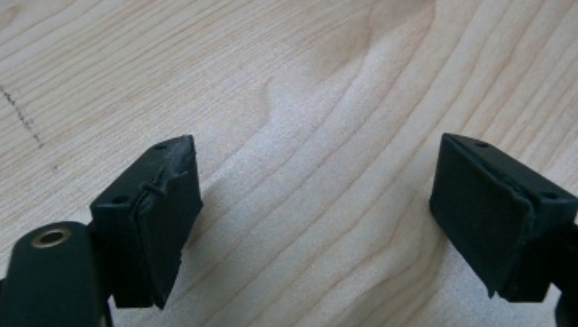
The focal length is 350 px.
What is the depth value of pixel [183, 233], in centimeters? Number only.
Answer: 8.4
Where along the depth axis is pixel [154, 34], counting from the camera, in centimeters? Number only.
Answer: 13.8
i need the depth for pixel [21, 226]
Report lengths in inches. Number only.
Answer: 4.2
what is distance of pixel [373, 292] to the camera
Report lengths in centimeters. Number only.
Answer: 9.8
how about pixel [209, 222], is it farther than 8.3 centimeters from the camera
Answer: Yep.
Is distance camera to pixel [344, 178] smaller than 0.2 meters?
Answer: Yep.
